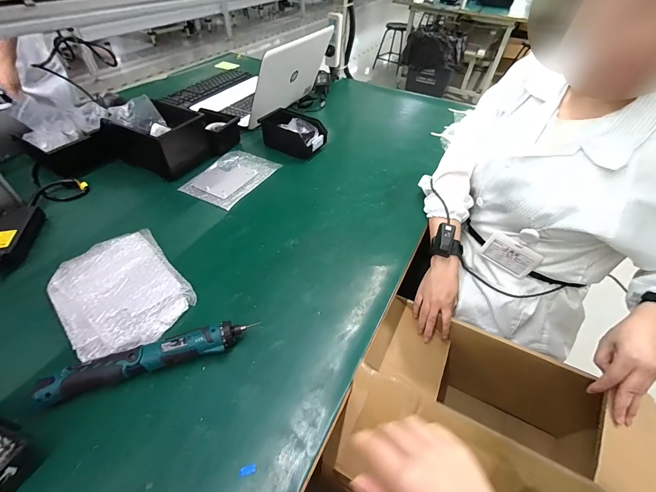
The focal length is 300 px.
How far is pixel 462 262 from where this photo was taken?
73.3cm

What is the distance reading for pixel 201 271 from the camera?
0.56 metres

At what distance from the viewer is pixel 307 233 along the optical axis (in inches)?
25.28

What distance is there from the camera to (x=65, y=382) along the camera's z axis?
390 mm

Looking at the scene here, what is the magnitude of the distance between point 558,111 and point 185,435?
0.78 meters

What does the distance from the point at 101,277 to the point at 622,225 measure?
0.86 m

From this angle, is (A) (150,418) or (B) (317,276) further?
(B) (317,276)

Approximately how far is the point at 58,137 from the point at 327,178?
635mm

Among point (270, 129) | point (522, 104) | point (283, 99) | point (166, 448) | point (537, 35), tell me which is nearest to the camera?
point (166, 448)

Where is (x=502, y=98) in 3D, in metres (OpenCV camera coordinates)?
(0.356, -0.301, 0.614)

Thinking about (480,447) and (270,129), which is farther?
(270,129)

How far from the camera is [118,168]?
759 millimetres

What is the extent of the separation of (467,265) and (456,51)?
2364mm

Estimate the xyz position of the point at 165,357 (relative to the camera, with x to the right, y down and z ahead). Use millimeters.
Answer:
(-230, 157, 422)

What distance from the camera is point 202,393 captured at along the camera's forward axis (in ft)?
1.37

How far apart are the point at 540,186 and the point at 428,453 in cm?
50.9

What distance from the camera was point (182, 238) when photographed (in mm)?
612

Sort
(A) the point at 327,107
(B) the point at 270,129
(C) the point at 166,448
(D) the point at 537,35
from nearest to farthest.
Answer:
(C) the point at 166,448 → (D) the point at 537,35 → (B) the point at 270,129 → (A) the point at 327,107

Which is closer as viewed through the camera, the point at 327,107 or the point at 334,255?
the point at 334,255

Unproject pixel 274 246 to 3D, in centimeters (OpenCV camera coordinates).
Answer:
(-11.0, 0.2, 60.8)

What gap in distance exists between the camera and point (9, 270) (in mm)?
526

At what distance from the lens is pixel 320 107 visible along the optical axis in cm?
106.8

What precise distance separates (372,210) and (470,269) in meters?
0.27
